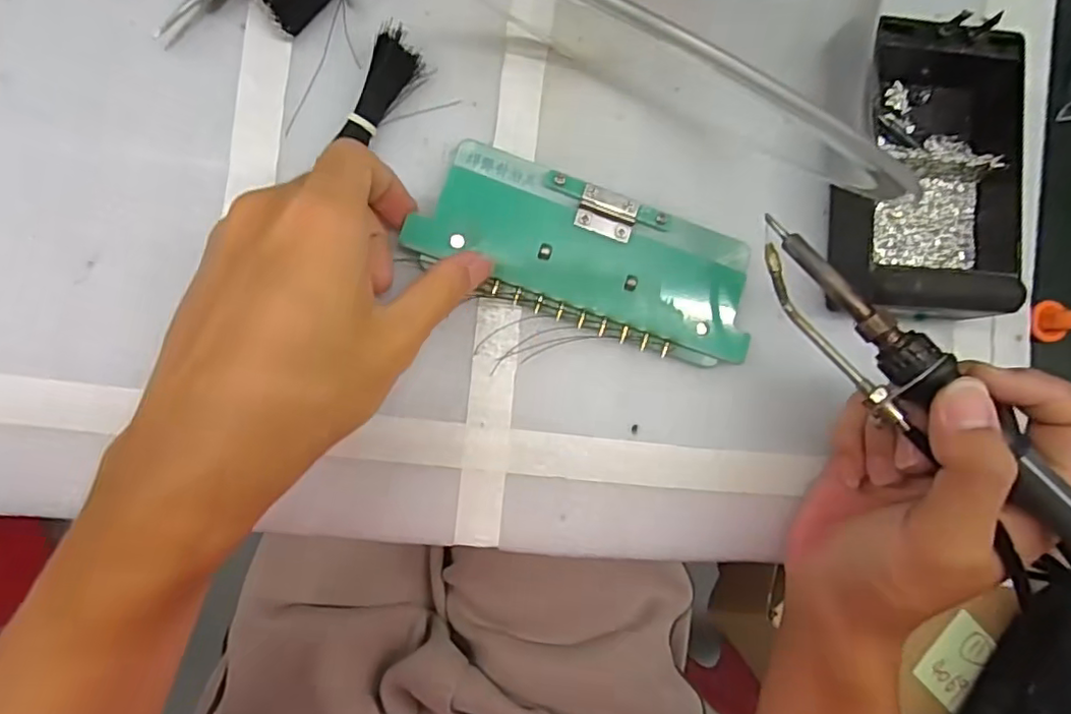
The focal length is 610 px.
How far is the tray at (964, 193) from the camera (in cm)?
27.7
